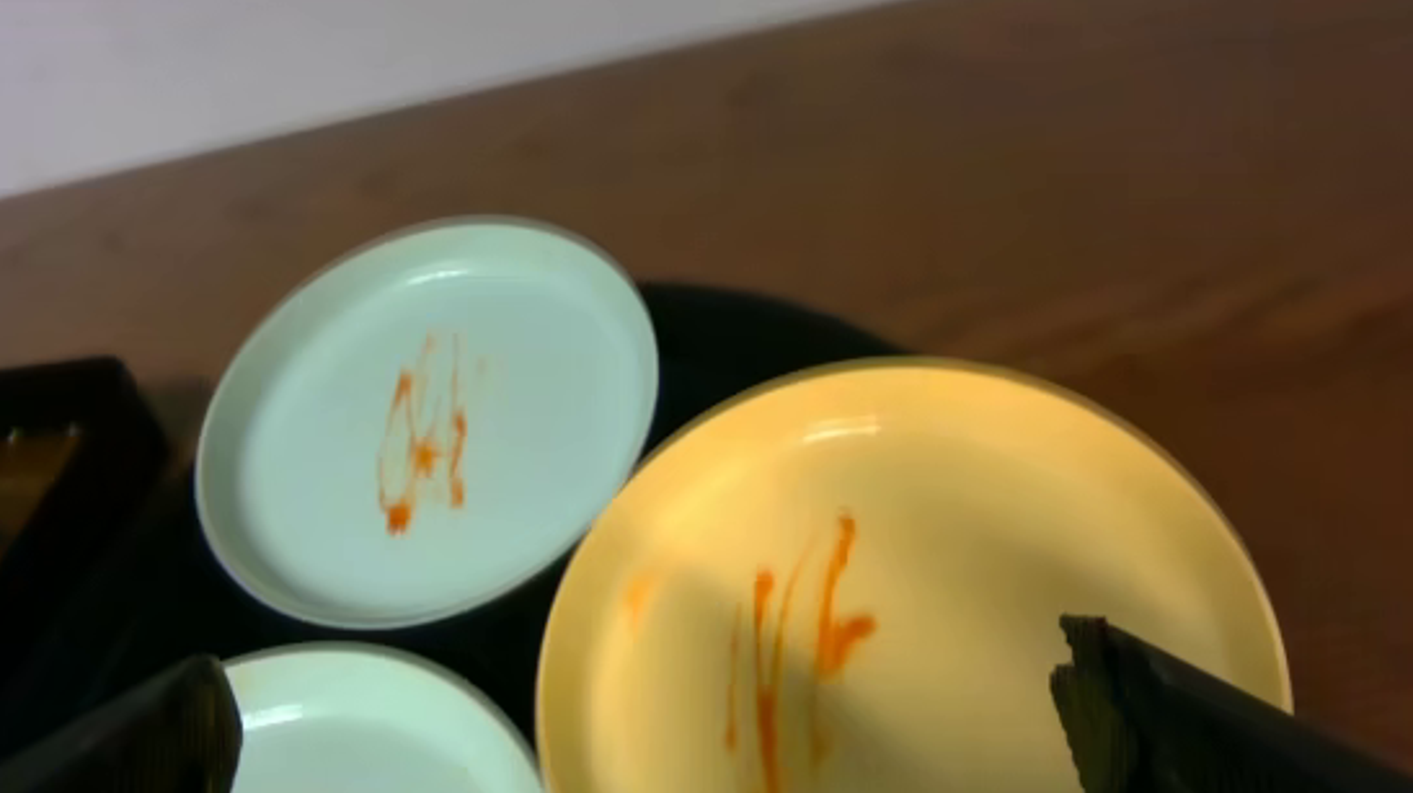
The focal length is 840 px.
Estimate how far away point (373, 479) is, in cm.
32.1
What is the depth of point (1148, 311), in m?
0.308
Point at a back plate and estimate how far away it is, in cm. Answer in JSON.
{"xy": [427, 427], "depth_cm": 33.2}
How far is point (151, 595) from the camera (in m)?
0.316
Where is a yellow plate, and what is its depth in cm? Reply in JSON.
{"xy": [918, 616], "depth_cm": 24.1}
